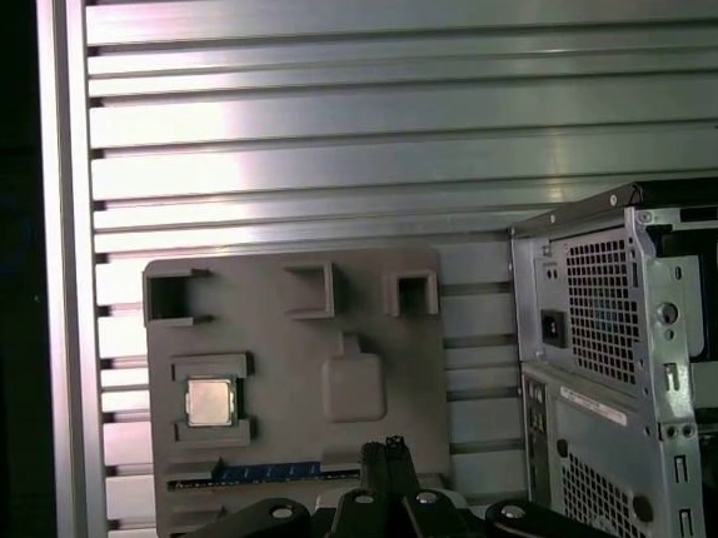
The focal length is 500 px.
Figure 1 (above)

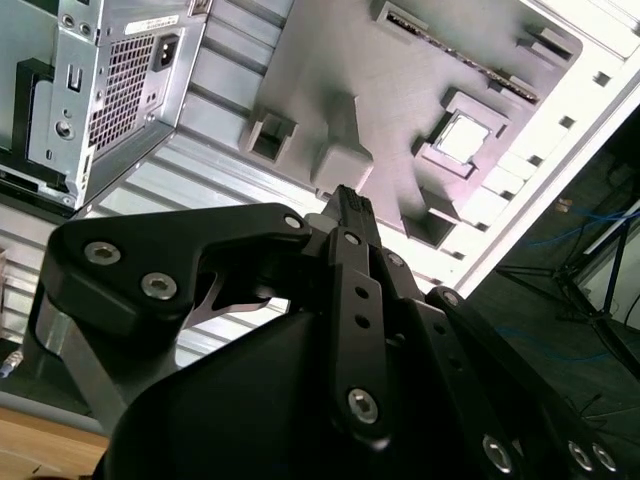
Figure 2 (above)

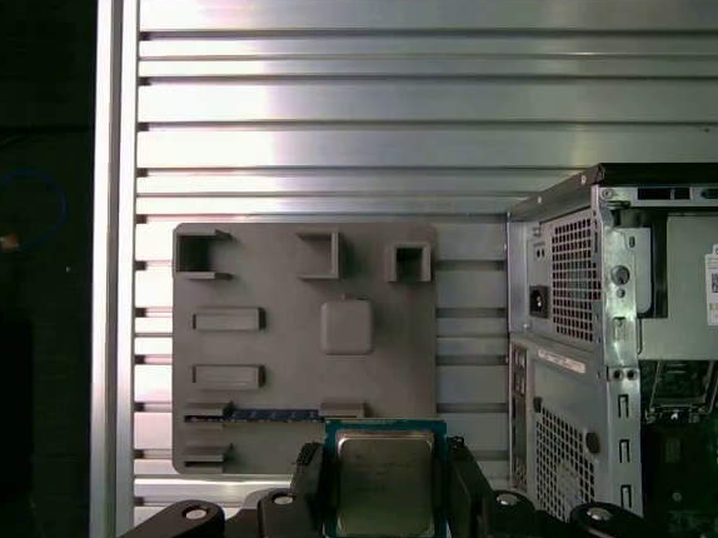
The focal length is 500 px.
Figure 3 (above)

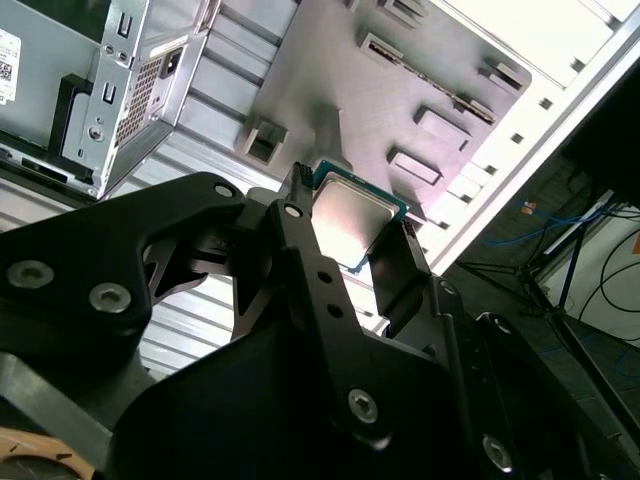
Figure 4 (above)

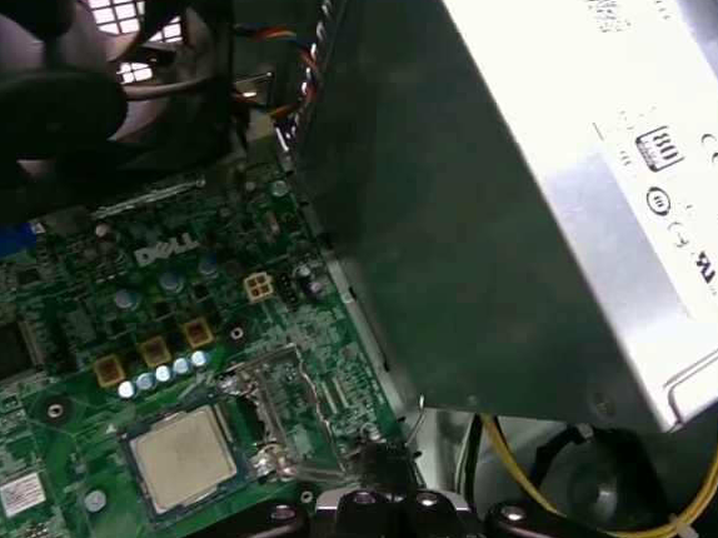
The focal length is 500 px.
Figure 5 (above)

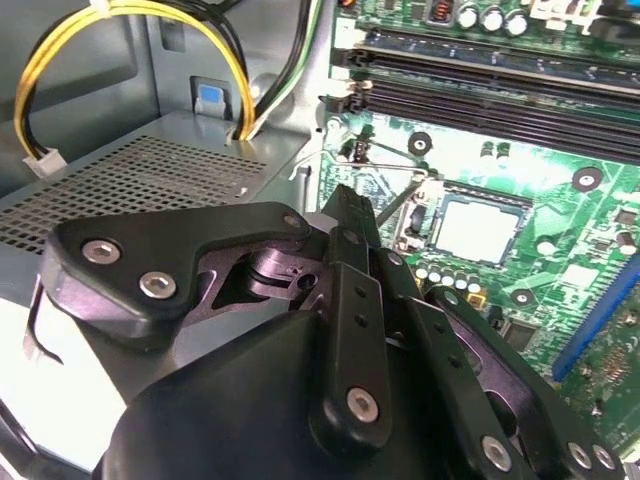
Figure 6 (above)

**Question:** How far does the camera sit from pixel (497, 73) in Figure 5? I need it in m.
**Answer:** 0.104

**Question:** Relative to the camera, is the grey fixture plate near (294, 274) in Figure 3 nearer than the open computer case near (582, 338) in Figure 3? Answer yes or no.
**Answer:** no

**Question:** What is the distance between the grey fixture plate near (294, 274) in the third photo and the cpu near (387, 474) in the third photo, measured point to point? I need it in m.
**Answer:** 0.276

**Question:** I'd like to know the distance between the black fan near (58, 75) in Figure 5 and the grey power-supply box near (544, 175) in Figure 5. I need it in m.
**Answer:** 0.110

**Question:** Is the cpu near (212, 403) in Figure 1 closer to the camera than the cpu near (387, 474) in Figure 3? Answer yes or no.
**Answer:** no

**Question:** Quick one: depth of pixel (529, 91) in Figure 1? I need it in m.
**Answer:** 0.386

